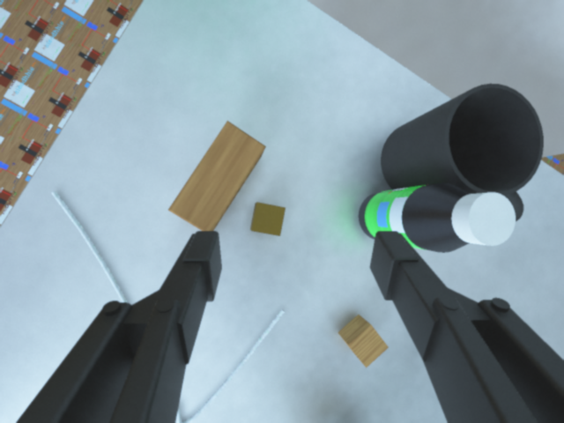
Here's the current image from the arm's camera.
Let me know the depth of the block located at (267, 218). (Unit: millimeters) No need to be exact.
Answer:
249 mm
Not the pixel distance, the real one: how far is the point at (275, 402) from the mug located at (478, 144) in millimeters? No need to be exact.
Answer:
301 mm
The bottle located at (439, 217) or the cube located at (363, 340), farther from camera?
Answer:
The cube
